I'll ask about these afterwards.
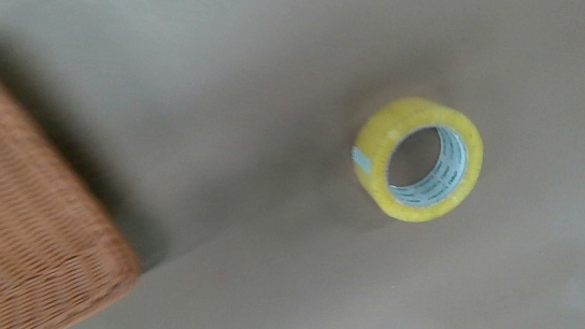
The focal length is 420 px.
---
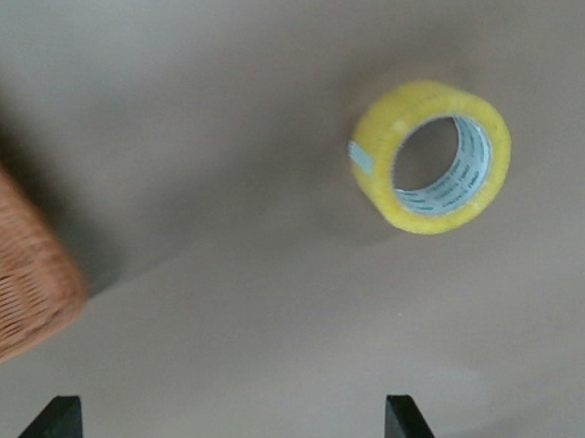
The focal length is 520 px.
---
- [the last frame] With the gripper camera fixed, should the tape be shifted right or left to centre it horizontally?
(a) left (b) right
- (a) left
